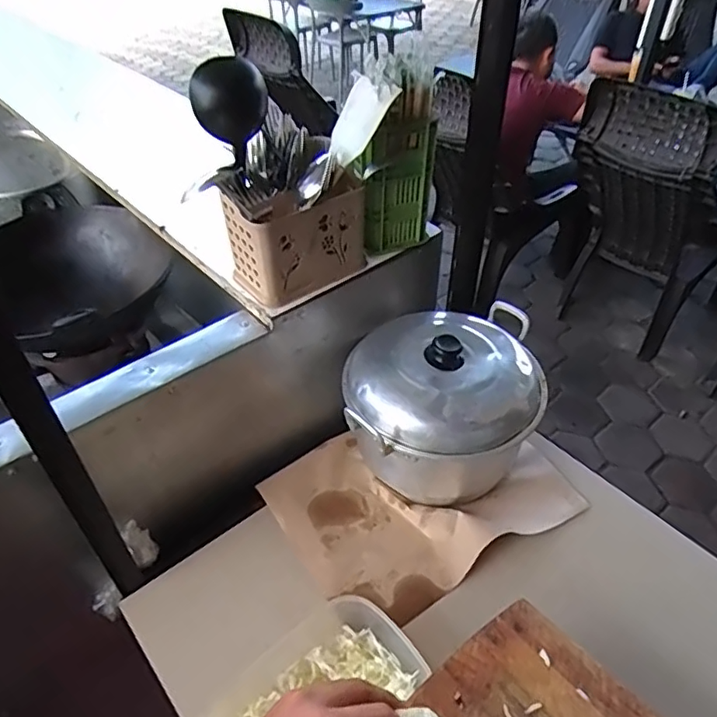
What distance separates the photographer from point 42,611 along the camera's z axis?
0.702m

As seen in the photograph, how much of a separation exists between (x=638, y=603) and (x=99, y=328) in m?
1.030

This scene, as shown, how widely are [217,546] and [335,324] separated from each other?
0.325m

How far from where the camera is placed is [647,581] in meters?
0.718

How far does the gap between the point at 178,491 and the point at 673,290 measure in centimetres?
213.3

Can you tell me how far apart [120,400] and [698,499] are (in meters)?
1.863

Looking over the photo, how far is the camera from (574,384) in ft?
7.415

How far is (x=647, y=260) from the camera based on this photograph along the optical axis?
2.199 metres

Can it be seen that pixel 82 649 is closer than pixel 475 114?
No

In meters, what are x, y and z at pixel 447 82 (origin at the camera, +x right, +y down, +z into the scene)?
(0.099, -0.310, 0.653)

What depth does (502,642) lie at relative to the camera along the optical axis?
1.652 feet

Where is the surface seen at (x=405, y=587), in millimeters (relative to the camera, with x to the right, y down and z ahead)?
(56, 277, 690)

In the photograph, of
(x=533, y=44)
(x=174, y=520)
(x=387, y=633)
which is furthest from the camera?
(x=533, y=44)

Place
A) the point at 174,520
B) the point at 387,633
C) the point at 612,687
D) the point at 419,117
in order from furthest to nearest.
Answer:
the point at 174,520
the point at 419,117
the point at 387,633
the point at 612,687

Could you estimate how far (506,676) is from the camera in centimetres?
48.4

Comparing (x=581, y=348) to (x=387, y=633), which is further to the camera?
(x=581, y=348)

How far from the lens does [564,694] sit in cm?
47.3

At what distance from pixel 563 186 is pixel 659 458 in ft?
3.624

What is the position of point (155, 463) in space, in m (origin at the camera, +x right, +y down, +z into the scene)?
(-0.242, 0.125, 0.682)

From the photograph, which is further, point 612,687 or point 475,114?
point 475,114

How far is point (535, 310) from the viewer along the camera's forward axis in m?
2.626

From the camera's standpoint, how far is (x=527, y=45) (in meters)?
2.217

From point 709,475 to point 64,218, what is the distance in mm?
2087
